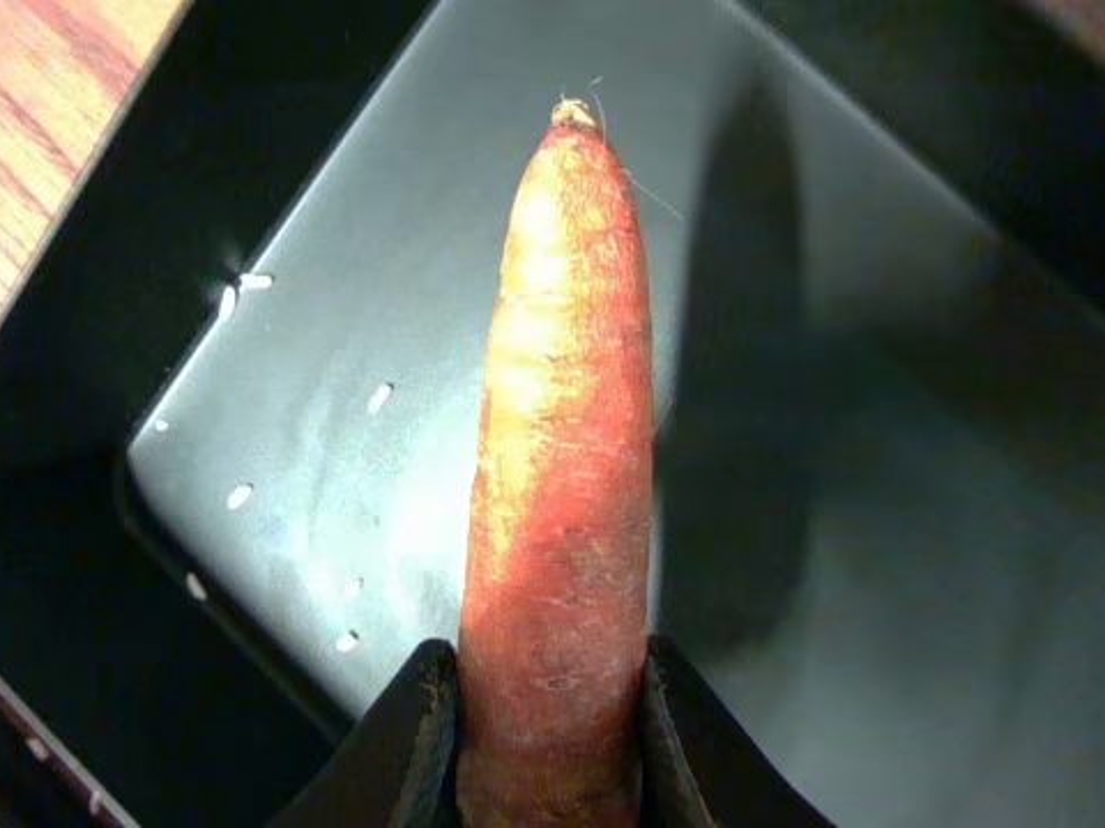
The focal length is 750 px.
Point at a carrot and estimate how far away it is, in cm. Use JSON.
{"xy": [553, 635], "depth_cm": 7.5}
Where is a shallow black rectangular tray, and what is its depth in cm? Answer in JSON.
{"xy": [956, 249], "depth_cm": 12.5}
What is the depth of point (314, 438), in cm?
16.1
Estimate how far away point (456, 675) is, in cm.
8.5
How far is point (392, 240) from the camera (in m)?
0.150
